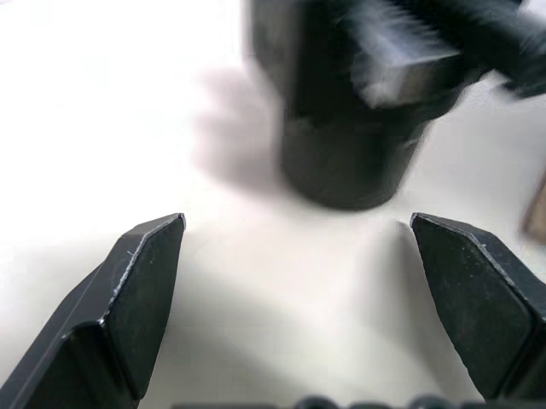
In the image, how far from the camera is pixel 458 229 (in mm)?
77

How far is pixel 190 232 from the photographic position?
0.348ft

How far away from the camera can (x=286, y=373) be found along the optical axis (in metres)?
0.083

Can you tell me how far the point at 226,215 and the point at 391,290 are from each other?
0.179ft

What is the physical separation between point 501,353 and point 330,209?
0.061m

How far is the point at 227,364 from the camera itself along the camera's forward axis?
0.083 meters

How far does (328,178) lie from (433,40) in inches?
2.01

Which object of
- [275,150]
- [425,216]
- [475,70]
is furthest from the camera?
[275,150]

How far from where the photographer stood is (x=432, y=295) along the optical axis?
0.305 feet

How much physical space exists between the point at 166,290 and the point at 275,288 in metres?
0.030

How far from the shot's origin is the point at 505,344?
0.062 metres

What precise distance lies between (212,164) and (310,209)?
0.039 metres

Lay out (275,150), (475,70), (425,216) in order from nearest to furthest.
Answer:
(475,70), (425,216), (275,150)

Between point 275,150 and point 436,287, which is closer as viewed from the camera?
point 436,287

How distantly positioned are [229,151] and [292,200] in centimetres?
3.1

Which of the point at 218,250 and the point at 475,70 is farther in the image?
the point at 218,250

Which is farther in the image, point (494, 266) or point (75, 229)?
point (75, 229)

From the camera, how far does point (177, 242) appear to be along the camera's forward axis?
0.308 feet

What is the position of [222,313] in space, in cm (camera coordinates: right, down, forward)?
(-1.4, 3.0, 9.1)

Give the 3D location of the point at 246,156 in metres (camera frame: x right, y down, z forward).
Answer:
(-0.010, -0.016, 0.125)

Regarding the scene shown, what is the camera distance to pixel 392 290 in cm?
9.5

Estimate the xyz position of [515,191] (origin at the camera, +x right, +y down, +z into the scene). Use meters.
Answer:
(0.084, -0.003, 0.116)

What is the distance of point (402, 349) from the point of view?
0.280ft
